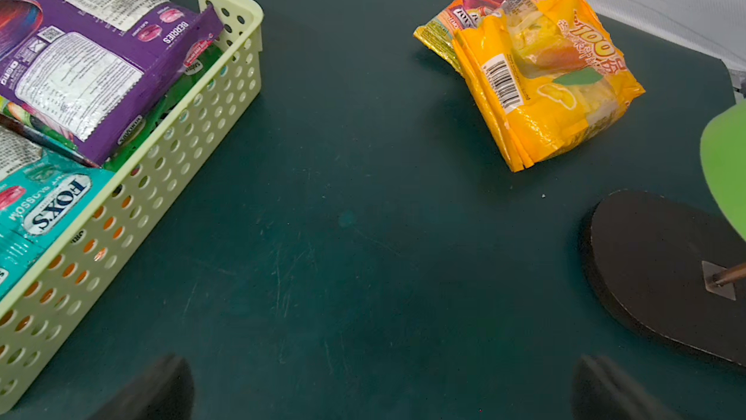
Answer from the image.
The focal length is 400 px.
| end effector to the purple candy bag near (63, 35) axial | 23.4 centimetres. |
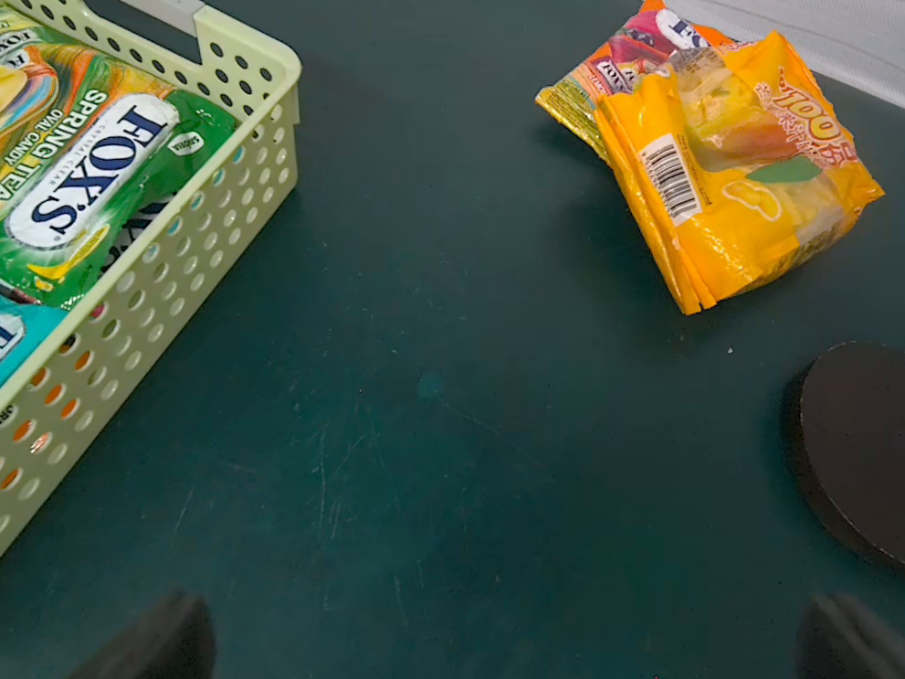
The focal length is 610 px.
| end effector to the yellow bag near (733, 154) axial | 31.3 centimetres. |
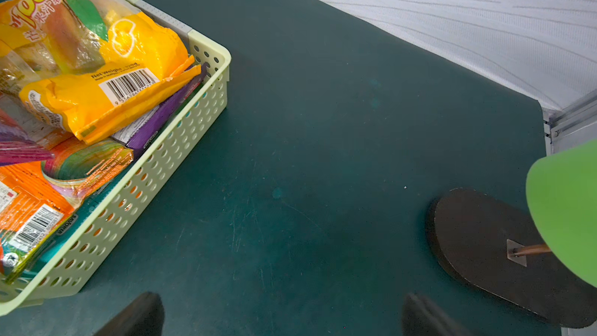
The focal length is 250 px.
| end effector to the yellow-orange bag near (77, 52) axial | 19.1 centimetres. |
